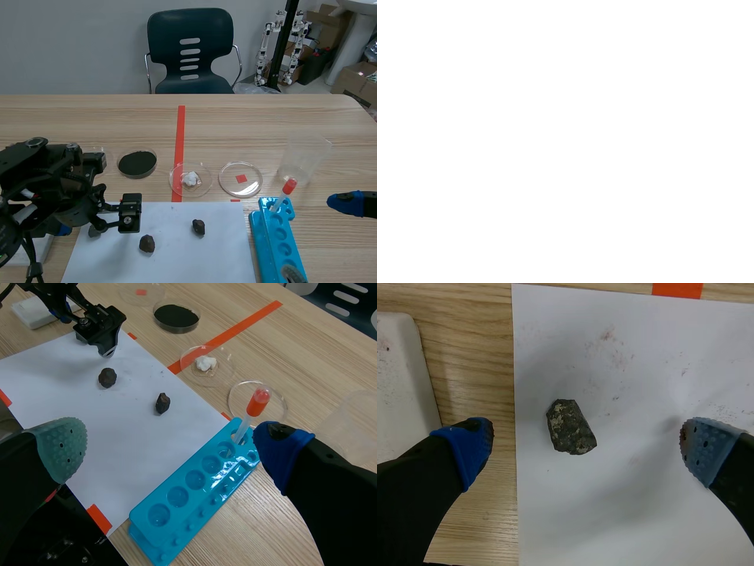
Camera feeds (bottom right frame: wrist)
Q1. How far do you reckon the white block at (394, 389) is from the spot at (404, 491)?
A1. About 7 cm.

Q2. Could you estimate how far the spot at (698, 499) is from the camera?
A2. About 15 cm.

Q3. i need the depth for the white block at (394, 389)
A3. About 11 cm.

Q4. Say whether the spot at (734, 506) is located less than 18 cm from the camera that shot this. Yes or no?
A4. Yes.

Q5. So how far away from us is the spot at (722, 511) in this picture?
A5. About 15 cm.

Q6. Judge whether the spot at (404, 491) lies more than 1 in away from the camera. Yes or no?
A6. Yes.

